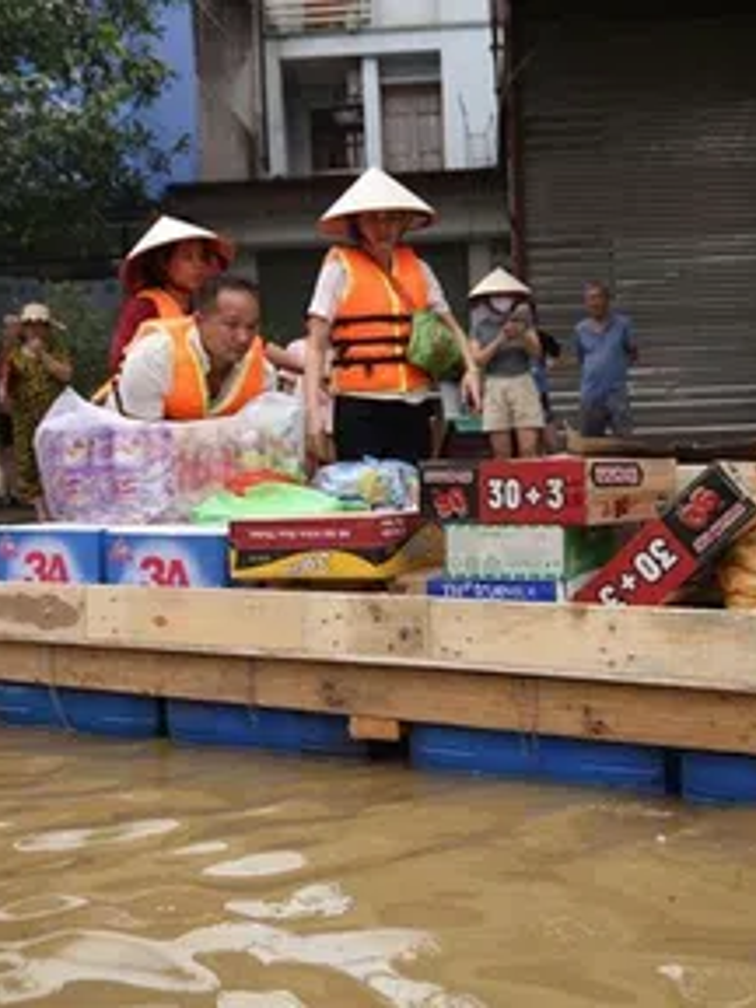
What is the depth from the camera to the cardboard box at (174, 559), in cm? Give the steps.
Edges: (103, 555), (228, 556)
True span across the view ≈ 39.3 cm
Span in pixels = √((228 - 103)² + (556 - 555)²) = 125 px
Focal length ≈ 1610 px
Depth = focal length × true span / span in pixels = 1610 × 39.3 / 125 = 506.2 cm
